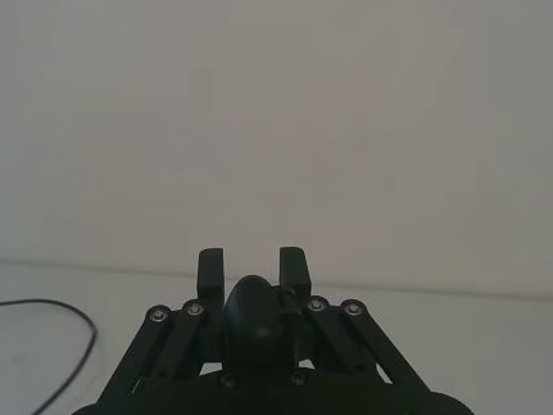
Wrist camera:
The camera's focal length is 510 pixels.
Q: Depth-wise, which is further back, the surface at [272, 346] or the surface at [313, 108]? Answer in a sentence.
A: From the camera's viewpoint, the farther of the surface at [272, 346] and the surface at [313, 108] is the surface at [313, 108].
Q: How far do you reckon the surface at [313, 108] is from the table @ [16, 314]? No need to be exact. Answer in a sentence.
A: The vector from the surface at [313, 108] to the table @ [16, 314] has a length of 0.45 m.
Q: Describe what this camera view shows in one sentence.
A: A black two-fingered gripper points toward a plain pale wall over a white surface, with a dark cable curving in at the lower left.
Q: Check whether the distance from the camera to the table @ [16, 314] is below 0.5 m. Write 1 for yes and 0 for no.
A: 0
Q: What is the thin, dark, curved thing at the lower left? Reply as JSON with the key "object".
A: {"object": "cable"}
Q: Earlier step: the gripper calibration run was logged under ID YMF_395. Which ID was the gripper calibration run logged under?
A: The calibration run was logged under YMF_395.
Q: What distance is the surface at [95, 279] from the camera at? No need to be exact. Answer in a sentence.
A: Relative to the camera, the surface at [95, 279] sits at a depth of 0.68 m.
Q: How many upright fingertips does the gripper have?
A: The gripper has two upright fingertips.
